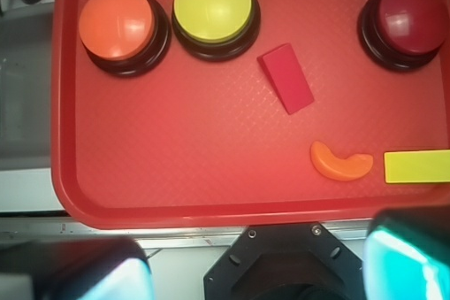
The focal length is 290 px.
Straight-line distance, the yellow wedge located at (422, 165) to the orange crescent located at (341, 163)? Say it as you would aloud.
eight centimetres
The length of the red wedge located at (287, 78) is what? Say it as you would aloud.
six centimetres
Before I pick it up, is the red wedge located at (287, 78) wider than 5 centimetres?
nope
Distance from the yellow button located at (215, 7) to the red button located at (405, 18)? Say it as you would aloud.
seventeen centimetres
